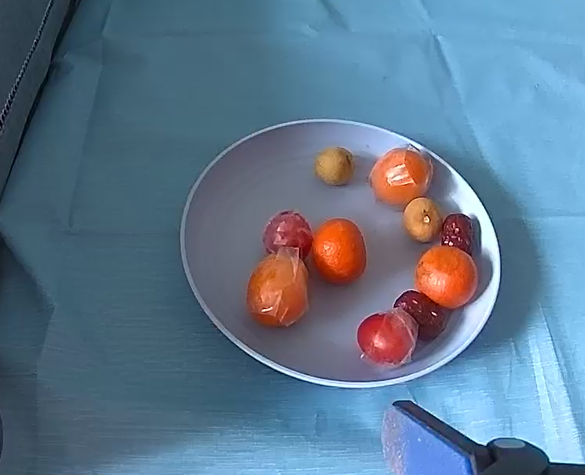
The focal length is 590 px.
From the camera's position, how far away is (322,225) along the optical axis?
0.348m

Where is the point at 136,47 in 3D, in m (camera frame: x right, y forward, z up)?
(-0.135, 0.491, 0.171)

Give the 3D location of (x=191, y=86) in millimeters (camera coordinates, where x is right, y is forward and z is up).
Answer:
(-80, 462, 123)

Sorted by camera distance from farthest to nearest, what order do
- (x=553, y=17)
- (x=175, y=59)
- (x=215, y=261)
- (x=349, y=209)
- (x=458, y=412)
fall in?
(x=553, y=17) > (x=175, y=59) > (x=349, y=209) > (x=215, y=261) > (x=458, y=412)

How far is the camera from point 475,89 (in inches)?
19.15

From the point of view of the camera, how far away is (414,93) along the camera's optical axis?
0.477 meters

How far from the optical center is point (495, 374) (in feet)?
1.085

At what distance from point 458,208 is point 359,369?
0.439 feet

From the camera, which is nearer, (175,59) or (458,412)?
(458,412)

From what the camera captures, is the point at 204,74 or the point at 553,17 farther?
the point at 553,17

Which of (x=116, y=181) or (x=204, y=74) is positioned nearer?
(x=116, y=181)

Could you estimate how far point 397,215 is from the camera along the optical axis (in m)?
0.388

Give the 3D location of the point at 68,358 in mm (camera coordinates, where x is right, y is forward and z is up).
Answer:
(-125, 308, -68)

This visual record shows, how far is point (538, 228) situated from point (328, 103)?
189 mm

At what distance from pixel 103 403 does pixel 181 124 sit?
0.740ft

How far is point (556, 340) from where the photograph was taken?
0.347 metres

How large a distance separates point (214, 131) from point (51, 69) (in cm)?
17.5

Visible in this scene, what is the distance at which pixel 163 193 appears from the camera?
0.394 m

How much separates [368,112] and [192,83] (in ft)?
0.475

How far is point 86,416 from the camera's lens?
29.1 centimetres

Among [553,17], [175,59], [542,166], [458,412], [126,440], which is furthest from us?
[553,17]

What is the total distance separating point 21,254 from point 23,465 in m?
0.137

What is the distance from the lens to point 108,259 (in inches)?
13.94
